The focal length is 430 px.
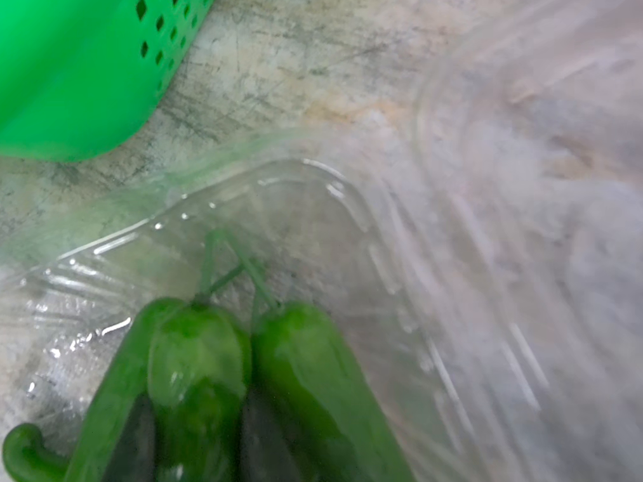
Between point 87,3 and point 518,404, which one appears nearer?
point 87,3

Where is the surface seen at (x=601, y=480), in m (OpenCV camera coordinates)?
(0.059, 0.049, 0.128)

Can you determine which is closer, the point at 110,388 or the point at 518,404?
the point at 110,388

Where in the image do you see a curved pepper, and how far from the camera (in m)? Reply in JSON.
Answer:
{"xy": [28, 465], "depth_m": 0.110}

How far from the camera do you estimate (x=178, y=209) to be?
13.1 centimetres

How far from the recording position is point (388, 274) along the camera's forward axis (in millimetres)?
131

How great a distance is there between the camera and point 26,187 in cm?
12.9

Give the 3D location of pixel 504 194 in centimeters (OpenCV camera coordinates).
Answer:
(4.7, -1.3, 13.5)

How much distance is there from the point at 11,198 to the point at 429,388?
0.466 feet

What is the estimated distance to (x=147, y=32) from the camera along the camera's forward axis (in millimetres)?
88

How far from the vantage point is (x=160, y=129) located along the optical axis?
13.3 centimetres

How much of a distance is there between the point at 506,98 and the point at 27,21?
0.129 m

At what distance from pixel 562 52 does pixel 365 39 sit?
5.2cm

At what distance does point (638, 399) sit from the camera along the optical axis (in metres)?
0.130

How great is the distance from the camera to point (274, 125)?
0.135m

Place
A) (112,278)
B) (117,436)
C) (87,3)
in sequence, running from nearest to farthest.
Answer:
(87,3) → (117,436) → (112,278)

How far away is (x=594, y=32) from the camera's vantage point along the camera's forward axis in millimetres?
141

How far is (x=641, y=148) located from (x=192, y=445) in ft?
0.433

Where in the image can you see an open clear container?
[265,192]
